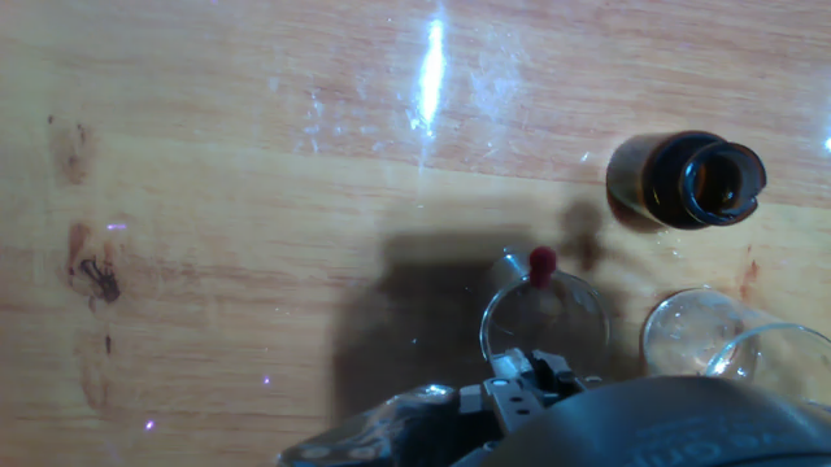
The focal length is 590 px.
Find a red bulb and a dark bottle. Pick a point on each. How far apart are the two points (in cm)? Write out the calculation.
Red bulb: pixel (543, 258), depth ≈ 40.4 cm
Dark bottle: pixel (688, 177), depth ≈ 29.6 cm
Difference across the image ≈ 6.8 cm
Depth difference = 40.4 − 29.6 = 10.8 cm
Total distance = √(difference across the image² + depth difference²) = √(6.8² + 10.8²) = 12.8 cm
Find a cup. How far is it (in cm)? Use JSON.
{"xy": [710, 337], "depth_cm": 41.1}
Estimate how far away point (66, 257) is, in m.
0.40
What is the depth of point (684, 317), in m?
0.41
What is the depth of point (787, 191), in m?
0.40
